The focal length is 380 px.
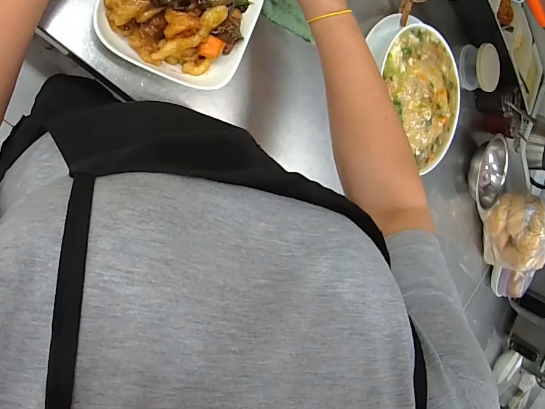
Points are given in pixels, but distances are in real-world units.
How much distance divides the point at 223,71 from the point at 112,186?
0.777ft

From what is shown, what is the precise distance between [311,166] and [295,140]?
40mm

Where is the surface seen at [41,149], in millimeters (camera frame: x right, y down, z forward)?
(-185, -42, 265)

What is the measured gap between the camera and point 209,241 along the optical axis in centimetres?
17.3

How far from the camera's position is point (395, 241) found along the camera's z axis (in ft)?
0.989

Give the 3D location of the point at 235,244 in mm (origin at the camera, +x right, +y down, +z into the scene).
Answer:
(-17, 19, 183)

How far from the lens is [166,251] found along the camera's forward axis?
152 mm

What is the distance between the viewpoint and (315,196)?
0.228m

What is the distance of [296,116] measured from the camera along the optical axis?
1.585ft

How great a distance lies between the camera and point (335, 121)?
1.169ft

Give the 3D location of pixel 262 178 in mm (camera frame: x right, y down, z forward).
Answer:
(-5, -14, 213)

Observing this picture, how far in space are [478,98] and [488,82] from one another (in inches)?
3.40

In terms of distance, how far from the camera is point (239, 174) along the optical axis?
0.207 meters

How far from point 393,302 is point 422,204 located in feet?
0.497

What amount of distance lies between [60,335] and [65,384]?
1.8 centimetres

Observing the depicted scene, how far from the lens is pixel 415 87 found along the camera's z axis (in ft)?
1.583

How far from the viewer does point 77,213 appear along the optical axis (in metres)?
0.137
